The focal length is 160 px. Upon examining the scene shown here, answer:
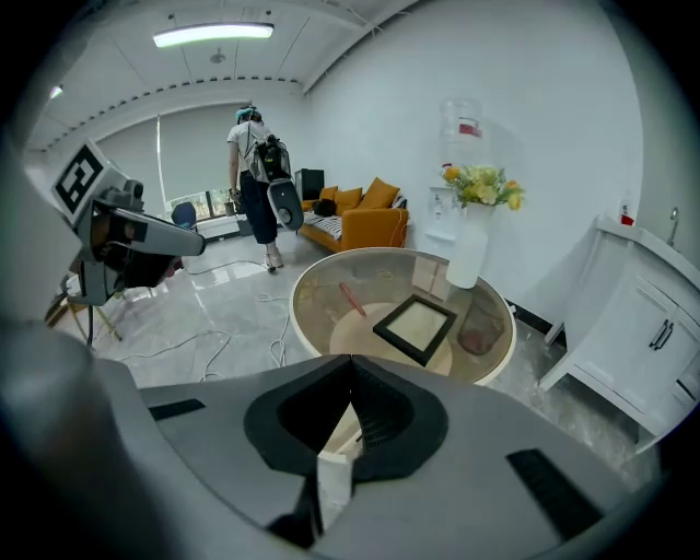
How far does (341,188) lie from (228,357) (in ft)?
7.37

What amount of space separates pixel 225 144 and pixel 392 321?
379.0cm

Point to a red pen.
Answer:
(351, 298)

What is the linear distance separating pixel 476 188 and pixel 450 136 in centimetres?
75.9

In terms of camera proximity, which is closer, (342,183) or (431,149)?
(431,149)

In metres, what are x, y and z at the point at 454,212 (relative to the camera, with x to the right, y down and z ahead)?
(0.581, -0.350, 0.829)

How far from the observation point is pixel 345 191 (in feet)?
6.13

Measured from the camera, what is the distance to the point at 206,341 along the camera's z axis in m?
0.71

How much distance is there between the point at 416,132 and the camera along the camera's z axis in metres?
1.07

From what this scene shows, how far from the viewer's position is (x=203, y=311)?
0.92 metres

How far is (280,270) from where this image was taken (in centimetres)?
146.8

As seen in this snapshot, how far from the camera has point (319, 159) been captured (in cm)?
241.6

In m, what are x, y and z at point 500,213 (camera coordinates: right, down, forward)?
(0.933, -0.380, 0.808)

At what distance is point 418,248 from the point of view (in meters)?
1.44

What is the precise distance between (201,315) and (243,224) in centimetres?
226.6

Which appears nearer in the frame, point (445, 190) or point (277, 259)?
point (445, 190)

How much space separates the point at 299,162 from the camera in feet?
9.08
